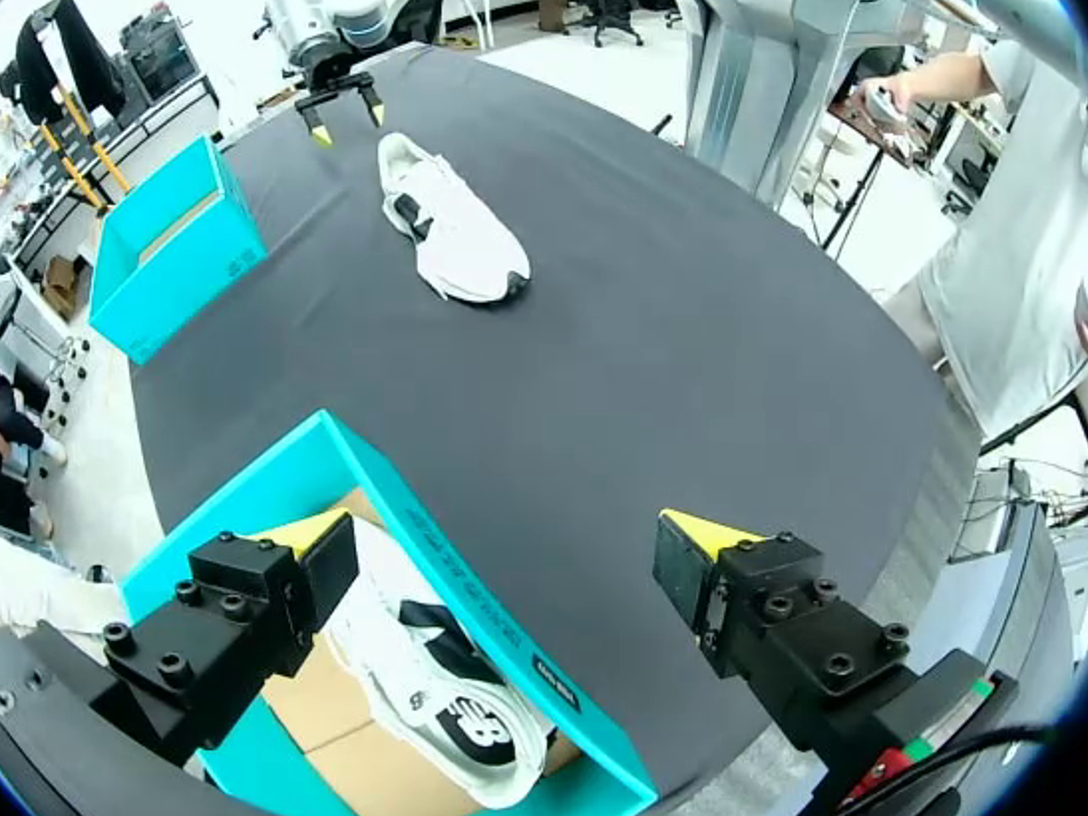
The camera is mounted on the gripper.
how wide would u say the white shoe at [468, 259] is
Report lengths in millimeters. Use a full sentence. From the image, the width of the white shoe at [468, 259] is estimated at 94 millimeters.
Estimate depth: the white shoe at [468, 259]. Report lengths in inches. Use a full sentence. The white shoe at [468, 259] is at a depth of 17.9 inches.
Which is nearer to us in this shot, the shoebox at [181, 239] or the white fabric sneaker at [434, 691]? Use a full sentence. Of the shoebox at [181, 239] and the white fabric sneaker at [434, 691], the camera is closer to the white fabric sneaker.
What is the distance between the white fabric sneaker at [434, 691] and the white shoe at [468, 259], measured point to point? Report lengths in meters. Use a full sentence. The distance from the white fabric sneaker at [434, 691] to the white shoe at [468, 259] is 0.414 meters.
